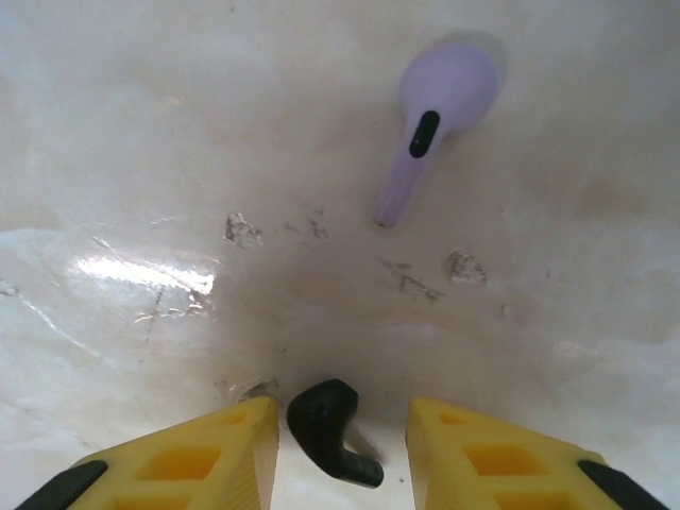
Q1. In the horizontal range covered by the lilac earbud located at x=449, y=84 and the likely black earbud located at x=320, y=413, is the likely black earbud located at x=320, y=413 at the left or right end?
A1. Left

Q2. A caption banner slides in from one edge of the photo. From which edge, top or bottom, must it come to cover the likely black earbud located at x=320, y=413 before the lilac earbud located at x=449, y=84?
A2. Bottom

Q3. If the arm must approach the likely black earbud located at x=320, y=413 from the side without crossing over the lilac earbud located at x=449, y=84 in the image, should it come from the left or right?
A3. Left

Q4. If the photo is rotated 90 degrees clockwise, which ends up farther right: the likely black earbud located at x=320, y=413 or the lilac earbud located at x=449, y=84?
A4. The lilac earbud

